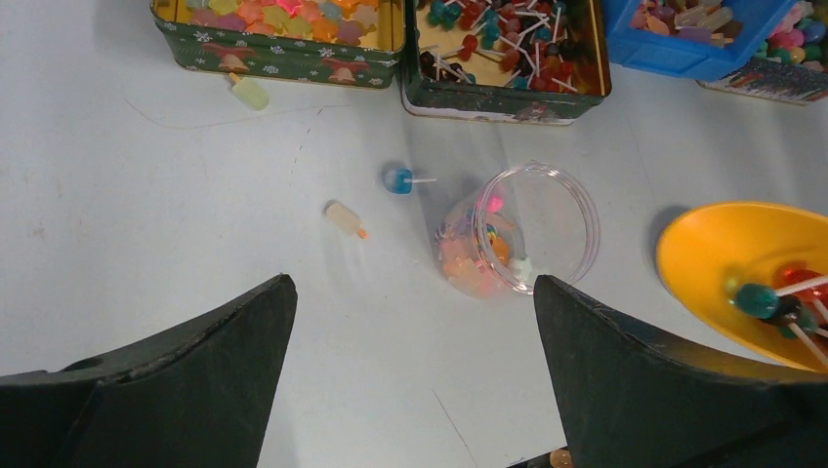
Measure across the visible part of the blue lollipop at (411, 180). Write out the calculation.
Physical size: about 4.3 cm
Endpoints: (383, 180), (435, 180)
Size in the image = 435 - 383 = 52 px
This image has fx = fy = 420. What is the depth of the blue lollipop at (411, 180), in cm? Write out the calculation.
Depth = focal length * physical size / size in the image = 420 * 4.3 / 52 = 34.7 cm
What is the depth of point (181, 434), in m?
0.08
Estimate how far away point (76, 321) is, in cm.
27.0
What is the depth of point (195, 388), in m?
0.08
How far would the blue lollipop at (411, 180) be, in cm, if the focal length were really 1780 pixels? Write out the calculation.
Depth = focal length * physical size / size in the image = 1780 * 4.3 / 52 = 147.2 cm
